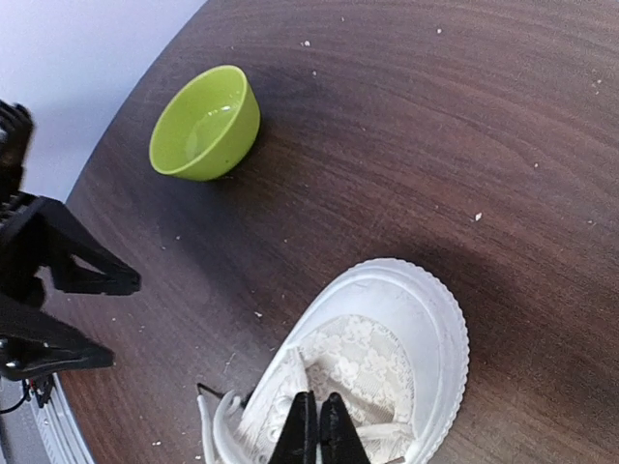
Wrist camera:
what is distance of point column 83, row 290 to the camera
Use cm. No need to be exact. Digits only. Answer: 18
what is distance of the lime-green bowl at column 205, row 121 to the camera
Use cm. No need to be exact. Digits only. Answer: 30
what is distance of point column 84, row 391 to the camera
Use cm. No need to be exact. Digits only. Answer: 29
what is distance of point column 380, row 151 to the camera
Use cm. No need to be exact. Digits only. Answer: 23
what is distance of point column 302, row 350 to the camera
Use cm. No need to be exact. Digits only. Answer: 15
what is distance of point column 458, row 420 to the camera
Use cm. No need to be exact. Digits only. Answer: 15
